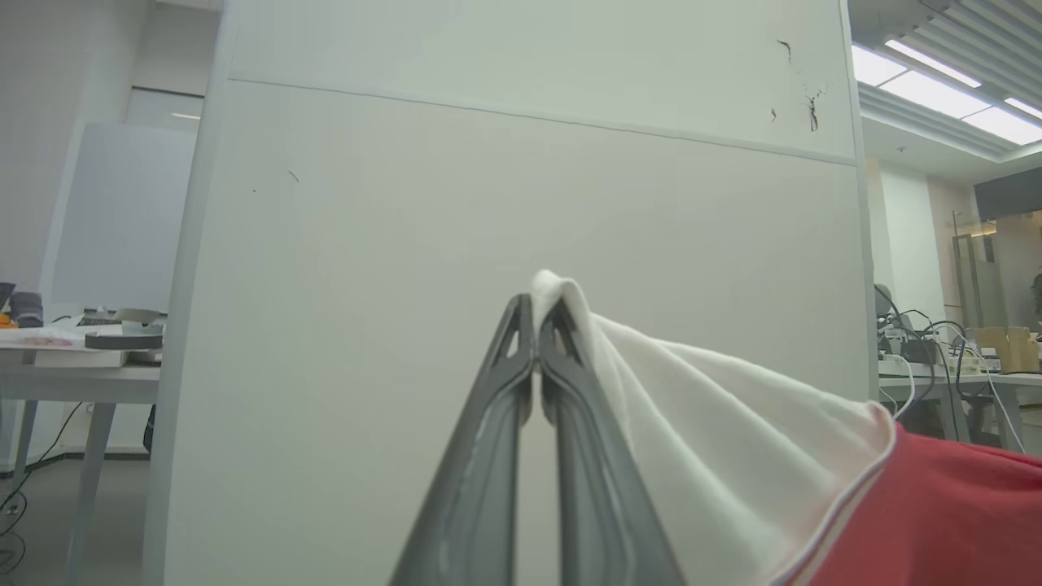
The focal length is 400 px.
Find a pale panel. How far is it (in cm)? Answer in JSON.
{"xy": [488, 204], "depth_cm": 59.5}
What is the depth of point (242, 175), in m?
0.536
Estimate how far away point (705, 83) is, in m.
0.687
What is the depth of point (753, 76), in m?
0.708
